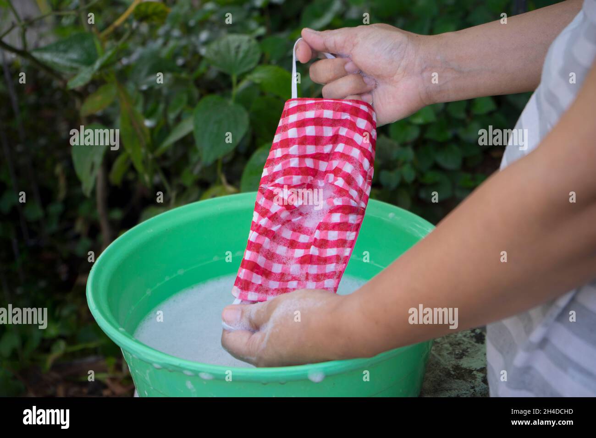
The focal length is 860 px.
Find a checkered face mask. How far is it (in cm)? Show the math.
Pixel: (309, 197)
Opposite edges: (269, 299), (328, 56)
Apparent size = sqrt((328 - 269)^2 + (299 - 56)^2) = 250 px
True size ≈ 21.8 cm
Distance = focal length * true size / apparent size = 860 * 21.8 / 250 = 75.0 cm
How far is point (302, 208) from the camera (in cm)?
76.1
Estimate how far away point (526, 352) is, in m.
0.58
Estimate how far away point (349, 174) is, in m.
0.74
